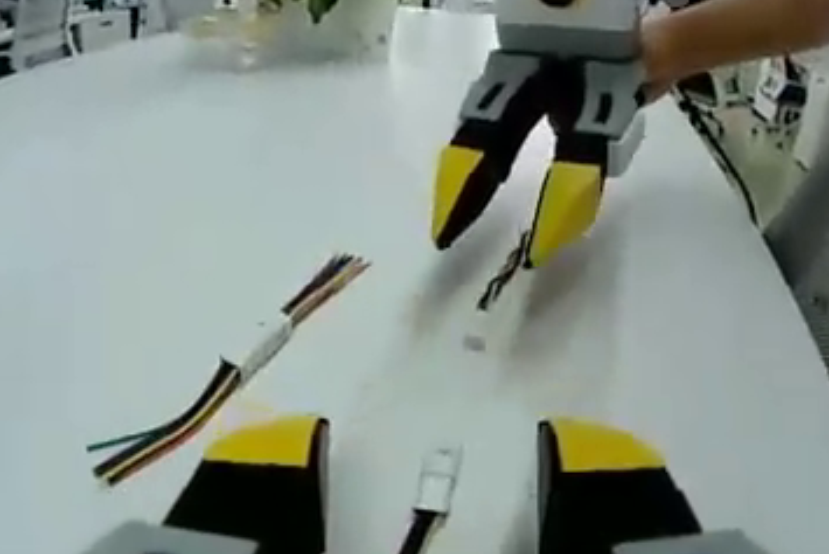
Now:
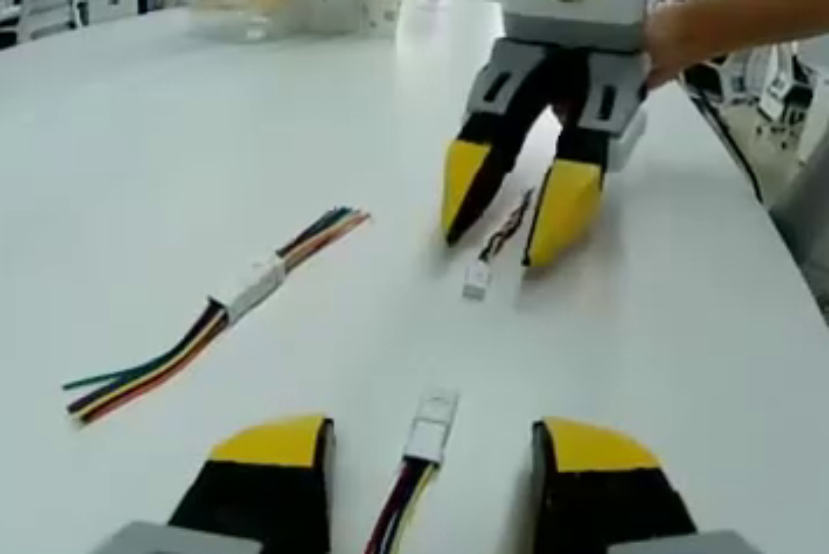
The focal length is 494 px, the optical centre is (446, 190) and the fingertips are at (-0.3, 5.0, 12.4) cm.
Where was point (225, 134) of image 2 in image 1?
[223, 175]
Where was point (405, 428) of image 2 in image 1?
[413, 482]
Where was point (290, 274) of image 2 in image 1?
[297, 329]
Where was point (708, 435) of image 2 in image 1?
[709, 453]
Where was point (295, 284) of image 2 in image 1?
[301, 336]
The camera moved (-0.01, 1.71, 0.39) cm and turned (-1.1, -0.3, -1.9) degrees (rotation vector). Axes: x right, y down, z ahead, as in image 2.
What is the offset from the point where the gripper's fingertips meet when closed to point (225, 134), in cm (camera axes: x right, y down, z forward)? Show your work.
In image 1: (223, 175)
Lens distortion: too large to triangulate
Depth: about 32.5 cm
Right of the camera: about -15.7 cm
Down from the camera: about -4.0 cm
From the fingertips = (right, down, depth) - fingertips = (-15.7, -4.0, 32.5) - (-0.3, 5.0, 12.4) = (-15.4, -9.0, 20.1) cm
Is that point where the fingertips would close? no
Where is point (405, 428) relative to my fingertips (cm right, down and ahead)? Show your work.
In image 1: (413, 482)
Lens distortion: too large to triangulate
Depth: about 13.3 cm
Right of the camera: about -1.2 cm
Down from the camera: about 7.0 cm
From the fingertips = (right, down, depth) - fingertips = (-1.2, 7.0, 13.3) - (-0.3, 5.0, 12.4) = (-0.9, 2.0, 0.9) cm
Is that point where the fingertips would close? no
